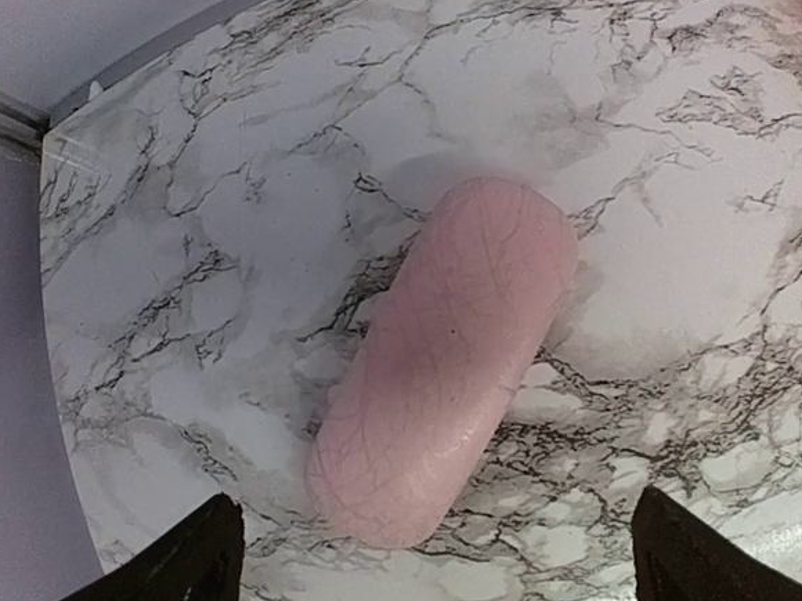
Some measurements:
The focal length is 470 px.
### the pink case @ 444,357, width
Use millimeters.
60 millimeters

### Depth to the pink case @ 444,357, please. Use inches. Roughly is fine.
6 inches

